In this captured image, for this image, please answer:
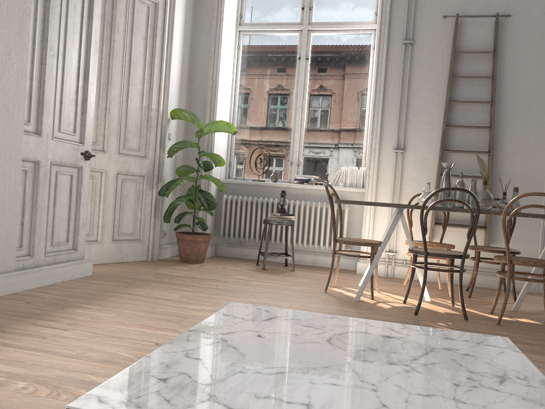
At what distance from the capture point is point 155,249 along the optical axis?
504 centimetres

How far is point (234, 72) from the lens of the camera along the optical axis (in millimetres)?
5981

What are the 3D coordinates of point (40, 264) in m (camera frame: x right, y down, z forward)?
(-1.68, 0.41, 3.41)

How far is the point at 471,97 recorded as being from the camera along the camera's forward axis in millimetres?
4902

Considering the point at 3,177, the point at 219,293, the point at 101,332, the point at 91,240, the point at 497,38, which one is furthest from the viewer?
the point at 497,38

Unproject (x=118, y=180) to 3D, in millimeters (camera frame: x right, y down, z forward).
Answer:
(-1513, -273, 4635)

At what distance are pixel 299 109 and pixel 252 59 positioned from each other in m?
0.91

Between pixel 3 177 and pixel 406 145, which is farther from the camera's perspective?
pixel 406 145

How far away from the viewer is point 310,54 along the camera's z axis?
19.0 feet

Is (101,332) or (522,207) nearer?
(101,332)

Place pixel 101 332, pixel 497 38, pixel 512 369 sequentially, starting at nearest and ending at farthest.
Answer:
pixel 512 369 → pixel 101 332 → pixel 497 38

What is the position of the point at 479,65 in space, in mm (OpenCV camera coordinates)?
(2141, -1477, 4886)

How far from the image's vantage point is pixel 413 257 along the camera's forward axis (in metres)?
3.70

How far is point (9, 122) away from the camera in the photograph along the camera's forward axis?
301cm

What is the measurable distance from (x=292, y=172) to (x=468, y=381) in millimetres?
4884

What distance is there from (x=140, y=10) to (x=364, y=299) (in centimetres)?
351

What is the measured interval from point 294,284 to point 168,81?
2.52 m

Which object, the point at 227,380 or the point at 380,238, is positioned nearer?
the point at 227,380

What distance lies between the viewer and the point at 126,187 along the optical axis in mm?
4713

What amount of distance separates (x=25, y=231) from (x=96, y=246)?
1210 millimetres

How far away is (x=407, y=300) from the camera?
386 cm

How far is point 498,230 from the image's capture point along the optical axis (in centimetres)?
485

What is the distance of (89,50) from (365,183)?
10.4 ft
